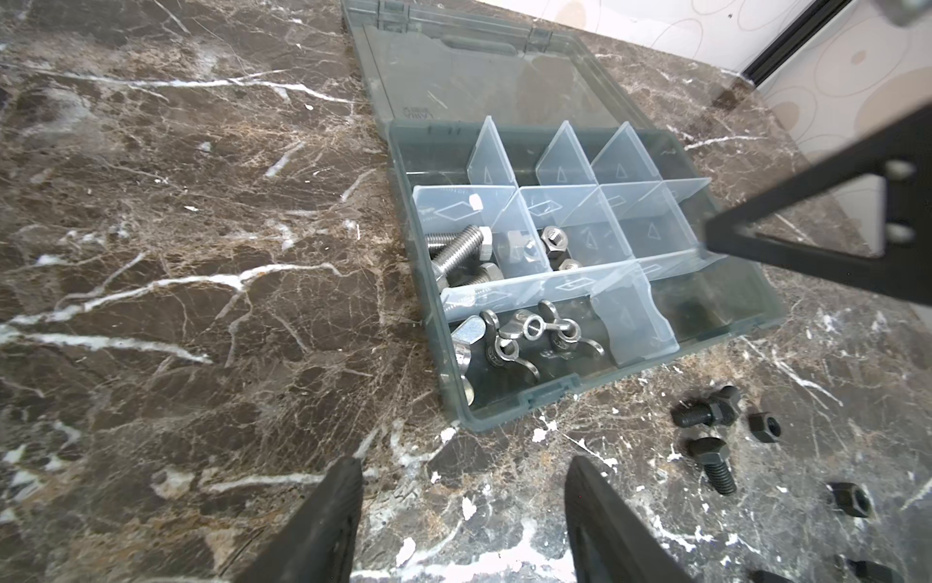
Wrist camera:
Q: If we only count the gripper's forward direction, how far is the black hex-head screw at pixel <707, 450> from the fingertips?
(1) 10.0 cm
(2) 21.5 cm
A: (1)
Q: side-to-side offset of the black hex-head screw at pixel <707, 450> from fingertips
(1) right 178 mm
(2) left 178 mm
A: (1)
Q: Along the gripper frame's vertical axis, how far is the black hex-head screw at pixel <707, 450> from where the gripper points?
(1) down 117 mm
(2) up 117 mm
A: (1)
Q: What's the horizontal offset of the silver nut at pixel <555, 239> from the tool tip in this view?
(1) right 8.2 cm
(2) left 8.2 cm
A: (1)
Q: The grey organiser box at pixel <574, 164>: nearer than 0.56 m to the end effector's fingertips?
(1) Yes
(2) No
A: (1)
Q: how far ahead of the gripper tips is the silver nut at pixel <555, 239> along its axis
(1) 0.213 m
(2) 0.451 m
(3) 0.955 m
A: (1)
